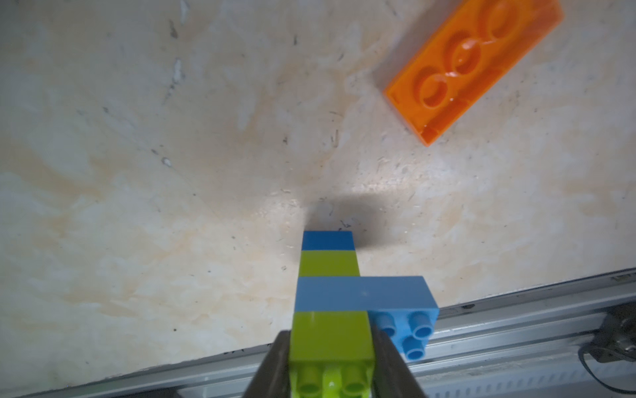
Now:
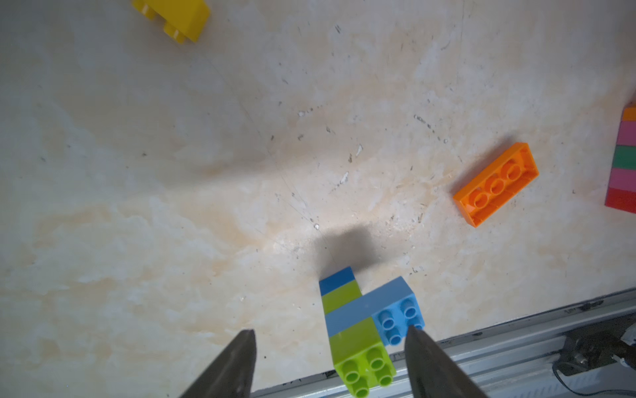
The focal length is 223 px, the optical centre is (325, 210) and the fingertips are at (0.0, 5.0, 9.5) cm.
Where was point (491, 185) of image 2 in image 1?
[453, 57]
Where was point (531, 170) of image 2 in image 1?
[545, 12]
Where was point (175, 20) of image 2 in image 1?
out of view
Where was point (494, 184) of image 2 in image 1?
[459, 53]
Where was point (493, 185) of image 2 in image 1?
[457, 56]
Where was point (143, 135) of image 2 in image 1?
out of view
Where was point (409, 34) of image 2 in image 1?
out of view
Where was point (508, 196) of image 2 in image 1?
[494, 78]
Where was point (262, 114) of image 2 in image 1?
out of view
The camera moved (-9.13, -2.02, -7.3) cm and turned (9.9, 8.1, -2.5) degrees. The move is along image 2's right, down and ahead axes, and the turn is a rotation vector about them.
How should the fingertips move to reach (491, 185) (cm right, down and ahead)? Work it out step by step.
In image 1: (453, 57)
Lens distortion: small
With the camera's turn undone = (453, 57) rotated by (-9.9, -8.1, 2.5) degrees = (410, 120)
Shift in x = 410 - 491 = -81 px
Pixels from centre = 410 - 325 = 85 px
Depth = (focal length · move right - pixels from centre · move ahead) / shift = (223 · (-9.13) - 85 · (-7.3)) / (-81) = (-2035.99 - (-620.5)) / (-81) = -1415.49 / (-81) = 17.5 cm
Right of the camera = (x - centre x) · depth / focal length = (491 - 325) · 17.5 / 223 = 13.0 cm
Down from the camera = (y - centre y) · depth / focal length = (185 - 210) · 17.5 / 223 = -2.0 cm
Offset = (right, down, depth) - fingertips = (13.0, -2.0, 17.5) - (0.0, 5.0, 9.5) = (13.0, -7.0, 8.0) cm
Is that point where the fingertips would close? no
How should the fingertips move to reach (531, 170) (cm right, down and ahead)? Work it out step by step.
In image 1: (545, 12)
Lens distortion: small
With the camera's turn undone = (545, 12) rotated by (-9.9, -8.1, 2.5) degrees = (477, 95)
Shift in y = 95 - 170 = -75 px
Pixels from centre = 95 - 210 = -115 px
Depth = (focal length · move down - pixels from centre · move ahead) / shift = (223 · (-2.02) - (-115) · (-7.3)) / (-75) = (-450.46 - 839.5) / (-75) = -1289.96 / (-75) = 17.2 cm
Right of the camera = (x - centre x) · depth / focal length = (531 - 325) · 17.2 / 223 = 15.9 cm
Down from the camera = (y - centre y) · depth / focal length = (170 - 210) · 17.2 / 223 = -3.1 cm
Offset = (right, down, depth) - fingertips = (15.9, -3.1, 17.2) - (0.0, 5.0, 9.5) = (15.9, -8.1, 7.7) cm
Is that point where the fingertips would close? no
